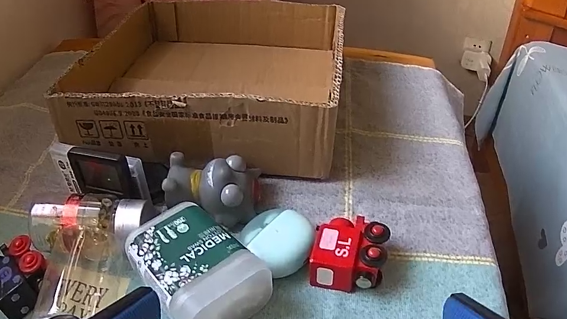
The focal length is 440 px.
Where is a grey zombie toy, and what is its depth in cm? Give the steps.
Location: (224, 188)
Edge pixels: (162, 184), (258, 194)
Span in the image = sqrt((258 - 162)**2 + (194 - 184)**2) = 97 px
Physical span ~ 7.3 cm
Distance = focal length * physical span / span in the image = 440 * 7.3 / 97 = 33.1 cm
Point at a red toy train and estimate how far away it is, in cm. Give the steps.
Location: (349, 255)
Edge pixels: (313, 247), (386, 259)
Span in the image = sqrt((386 - 313)**2 + (259 - 247)**2) = 74 px
Physical span ~ 5.0 cm
Distance = focal length * physical span / span in the image = 440 * 5.0 / 74 = 29.7 cm
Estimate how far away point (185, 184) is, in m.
0.323
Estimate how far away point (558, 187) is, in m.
0.739
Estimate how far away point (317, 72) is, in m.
0.493
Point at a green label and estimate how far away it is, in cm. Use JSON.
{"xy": [185, 244], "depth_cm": 26.9}
